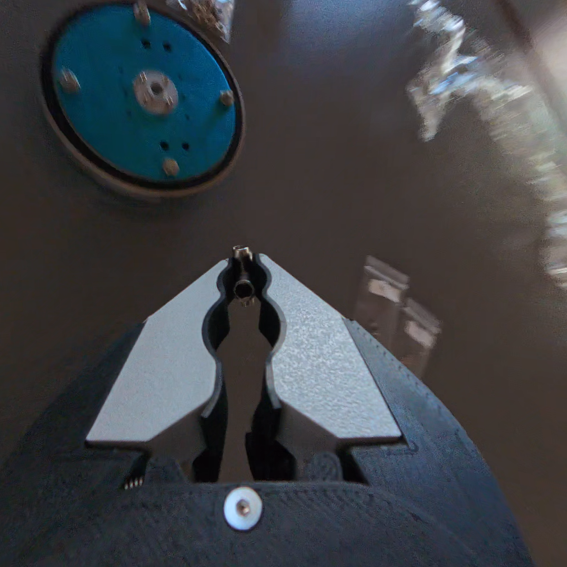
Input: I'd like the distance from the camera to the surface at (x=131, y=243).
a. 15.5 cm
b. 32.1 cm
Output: a
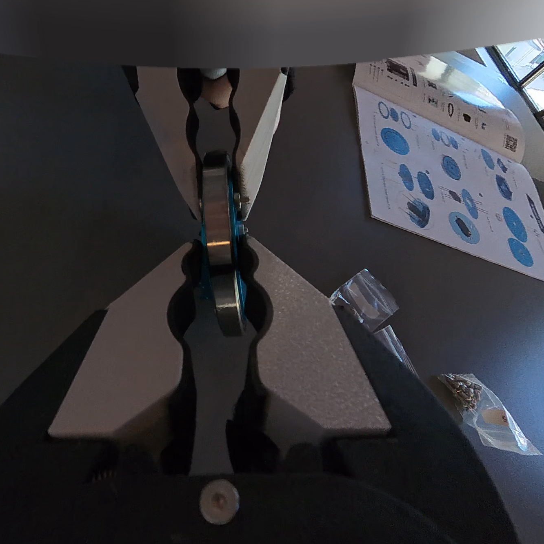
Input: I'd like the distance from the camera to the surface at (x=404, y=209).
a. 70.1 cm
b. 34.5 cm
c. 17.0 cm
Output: b
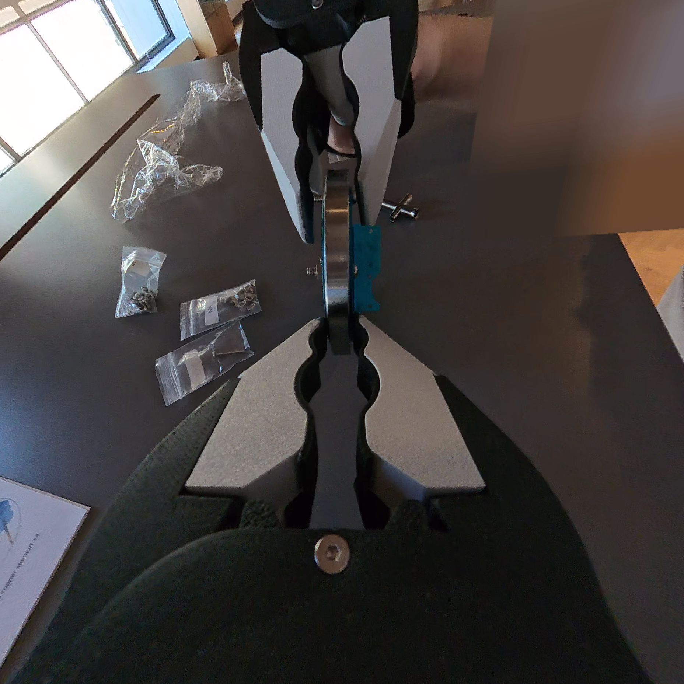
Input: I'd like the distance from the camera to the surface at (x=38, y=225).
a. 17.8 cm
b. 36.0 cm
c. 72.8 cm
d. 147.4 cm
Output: b
